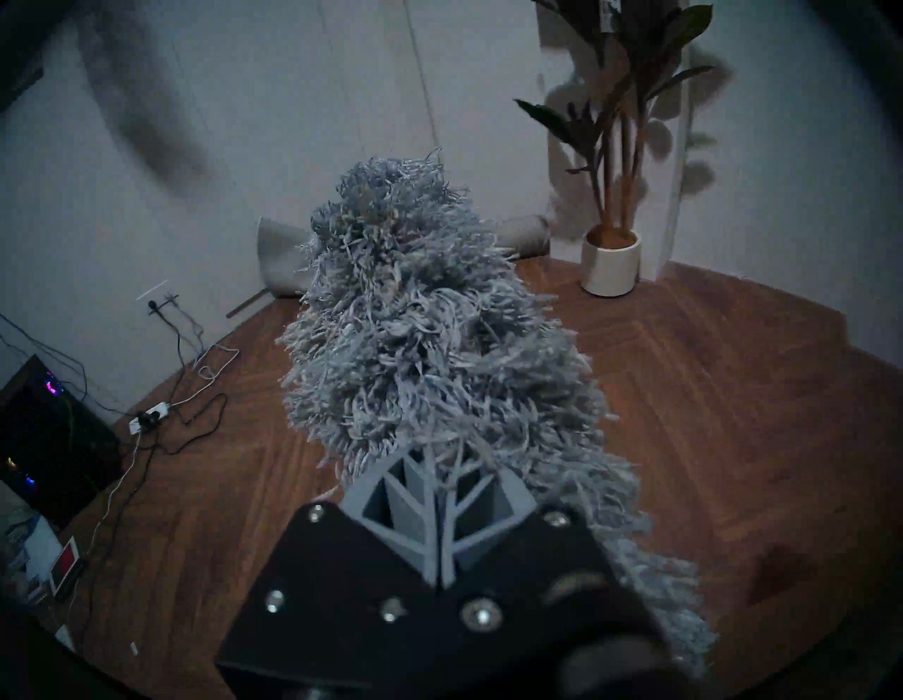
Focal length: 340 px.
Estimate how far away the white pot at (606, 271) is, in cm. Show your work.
Real size ≈ 21.9 cm
Edges: (580, 265), (639, 265)
Apparent size = 639 - 580 = 59 px
Distance = focal length * real size / apparent size = 340 * 21.9 / 59 = 126.2 cm
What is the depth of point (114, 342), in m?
1.308
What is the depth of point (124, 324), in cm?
132.7
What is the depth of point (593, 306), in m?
1.324
